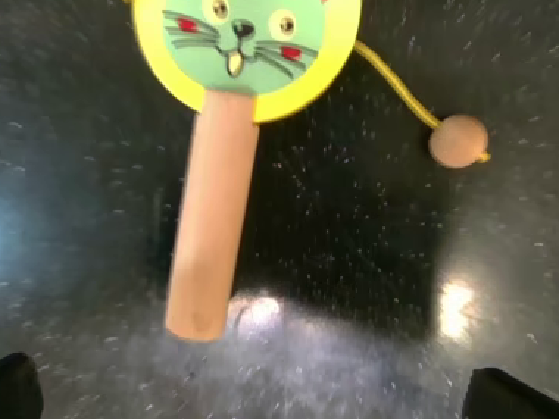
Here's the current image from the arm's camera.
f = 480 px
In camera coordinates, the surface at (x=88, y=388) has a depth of 5.4 in.
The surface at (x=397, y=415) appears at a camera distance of 5.3 in.
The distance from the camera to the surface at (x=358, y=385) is 5.3 in.
